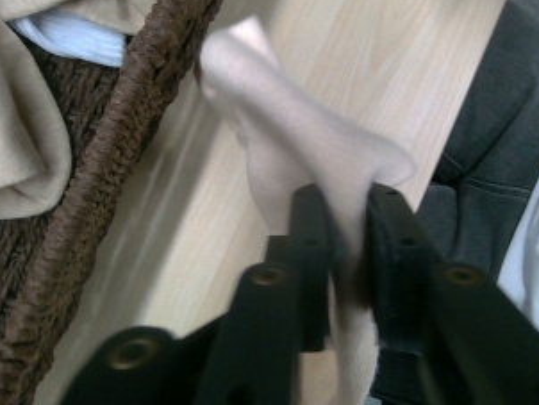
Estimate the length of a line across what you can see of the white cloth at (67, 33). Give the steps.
Real size ~ 2.0 cm
Edges: (62, 56), (73, 15)
Size in pixels = sqrt((73 - 62)**2 + (56 - 15)**2) = 42 px
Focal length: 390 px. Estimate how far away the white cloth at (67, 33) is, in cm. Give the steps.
Distance from the camera = focal length * real size / size in pixels = 390 * 2.0 / 42 = 18.6 cm
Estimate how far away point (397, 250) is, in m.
0.077
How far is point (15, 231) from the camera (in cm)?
19.0
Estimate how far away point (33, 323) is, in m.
0.103
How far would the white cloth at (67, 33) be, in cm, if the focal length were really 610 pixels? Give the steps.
Distance from the camera = focal length * real size / size in pixels = 610 * 2.0 / 42 = 29.0 cm
